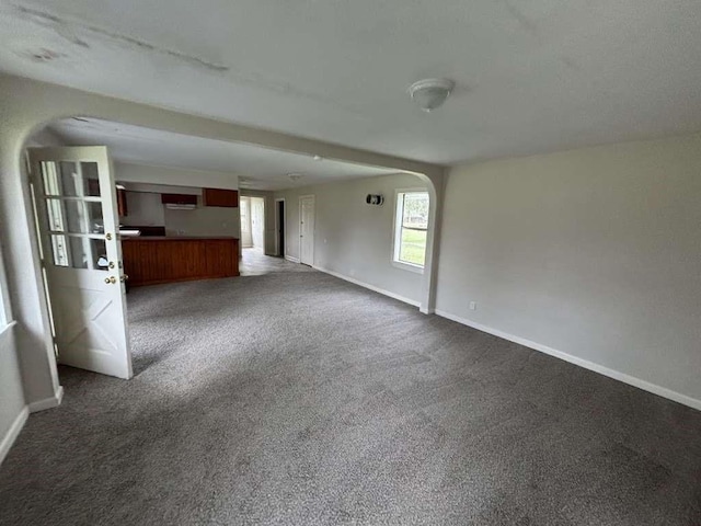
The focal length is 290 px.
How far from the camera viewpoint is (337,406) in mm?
2334

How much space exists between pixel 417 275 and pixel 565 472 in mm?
3422

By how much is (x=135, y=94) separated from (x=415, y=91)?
193 cm

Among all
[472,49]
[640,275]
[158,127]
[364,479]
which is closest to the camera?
[472,49]

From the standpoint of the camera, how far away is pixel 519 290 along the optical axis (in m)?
3.61

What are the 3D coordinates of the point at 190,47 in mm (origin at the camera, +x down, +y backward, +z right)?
(-1051, -1405, -783)

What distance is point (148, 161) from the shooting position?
17.3ft

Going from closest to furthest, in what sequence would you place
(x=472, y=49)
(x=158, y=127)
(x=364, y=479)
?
(x=472, y=49), (x=364, y=479), (x=158, y=127)

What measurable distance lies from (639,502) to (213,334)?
387 centimetres

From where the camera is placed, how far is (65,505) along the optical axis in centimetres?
148

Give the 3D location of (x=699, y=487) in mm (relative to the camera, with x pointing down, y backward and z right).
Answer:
(1346, -1729, 2096)

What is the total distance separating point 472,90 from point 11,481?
11.3 feet

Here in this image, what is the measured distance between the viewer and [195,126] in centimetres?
239

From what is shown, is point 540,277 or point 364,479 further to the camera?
point 540,277

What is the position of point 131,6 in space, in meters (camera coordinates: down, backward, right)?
(-1.00, -1.12, -0.85)

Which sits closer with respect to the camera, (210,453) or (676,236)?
(210,453)

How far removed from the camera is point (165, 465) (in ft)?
5.70

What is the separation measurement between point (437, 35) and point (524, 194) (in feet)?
9.26

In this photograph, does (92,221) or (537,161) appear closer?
(92,221)

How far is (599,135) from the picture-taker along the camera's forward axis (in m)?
2.50

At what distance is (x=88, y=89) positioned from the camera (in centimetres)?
196

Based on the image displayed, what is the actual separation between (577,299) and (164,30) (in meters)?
4.02

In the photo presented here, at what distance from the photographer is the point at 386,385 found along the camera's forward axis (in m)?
2.64
